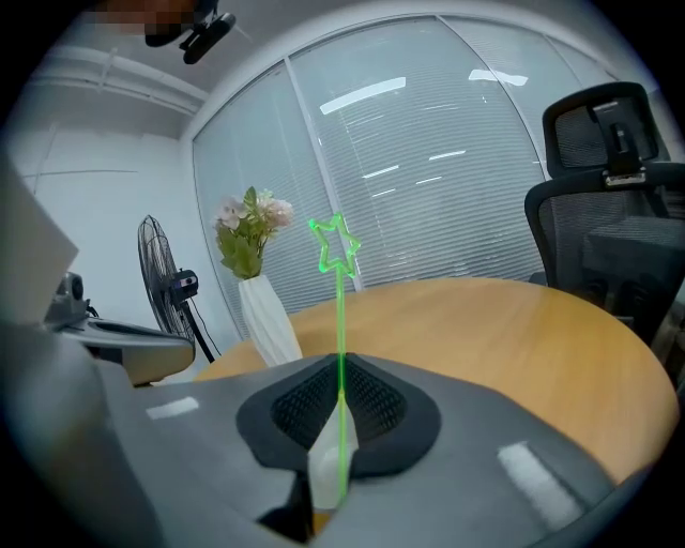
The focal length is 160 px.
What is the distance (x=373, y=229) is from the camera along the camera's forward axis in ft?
2.39

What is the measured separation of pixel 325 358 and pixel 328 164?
85.6cm

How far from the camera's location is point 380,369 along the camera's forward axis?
0.274 feet

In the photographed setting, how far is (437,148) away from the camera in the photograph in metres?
0.55

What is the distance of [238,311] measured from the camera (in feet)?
3.83

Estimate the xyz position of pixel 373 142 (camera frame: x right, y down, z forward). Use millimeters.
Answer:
(143, -608, 627)

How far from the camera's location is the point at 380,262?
75.1 centimetres

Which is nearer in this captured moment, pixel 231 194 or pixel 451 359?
pixel 451 359

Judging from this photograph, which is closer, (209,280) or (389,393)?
(389,393)

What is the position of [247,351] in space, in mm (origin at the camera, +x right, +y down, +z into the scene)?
(-305, 252, 451)

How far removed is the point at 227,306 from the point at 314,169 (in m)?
1.25

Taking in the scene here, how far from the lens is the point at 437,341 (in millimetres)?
286

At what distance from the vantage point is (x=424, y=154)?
579 mm

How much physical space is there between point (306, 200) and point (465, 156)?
2.603ft

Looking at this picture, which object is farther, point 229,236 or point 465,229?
point 465,229

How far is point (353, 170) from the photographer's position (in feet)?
2.25

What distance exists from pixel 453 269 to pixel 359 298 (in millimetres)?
455

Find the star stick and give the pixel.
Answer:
(341, 321)
